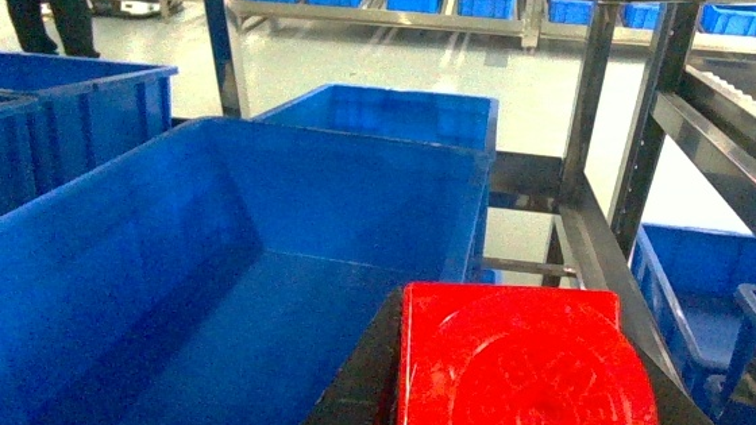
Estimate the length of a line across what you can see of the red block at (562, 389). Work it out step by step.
Real span ≈ 3.1 cm
Endpoints: (398, 389), (651, 389)
Span in pixels = 651 - 398 = 253 px
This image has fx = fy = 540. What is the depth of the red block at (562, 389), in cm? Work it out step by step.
Distance from the camera = focal length · real span / span in pixels = 540 · 3.1 / 253 = 6.6 cm
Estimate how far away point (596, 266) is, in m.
0.76
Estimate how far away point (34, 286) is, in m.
0.40
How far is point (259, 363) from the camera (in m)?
0.49
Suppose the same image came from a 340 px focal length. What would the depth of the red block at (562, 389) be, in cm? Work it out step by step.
Distance from the camera = focal length · real span / span in pixels = 340 · 3.1 / 253 = 4.2 cm
